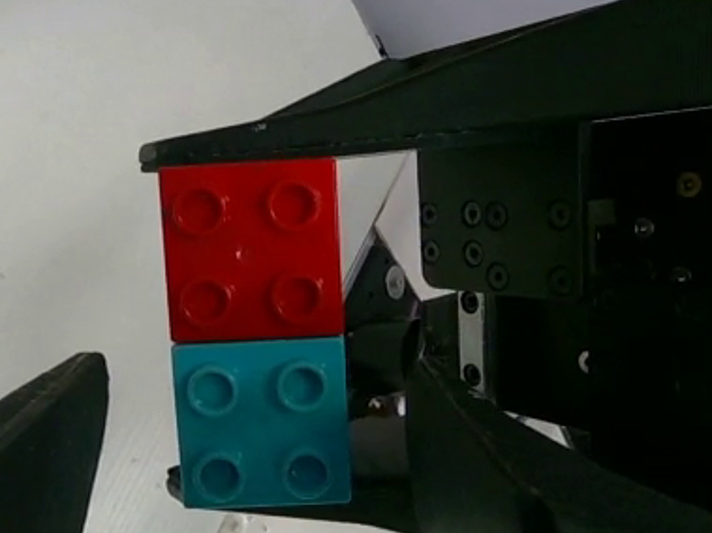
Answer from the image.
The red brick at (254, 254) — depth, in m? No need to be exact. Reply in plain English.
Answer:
0.13 meters, roughly.
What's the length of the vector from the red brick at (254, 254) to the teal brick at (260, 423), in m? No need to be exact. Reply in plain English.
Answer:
~0.03 meters
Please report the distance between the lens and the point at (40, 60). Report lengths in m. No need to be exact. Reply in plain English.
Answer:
Estimated at 0.39 meters.
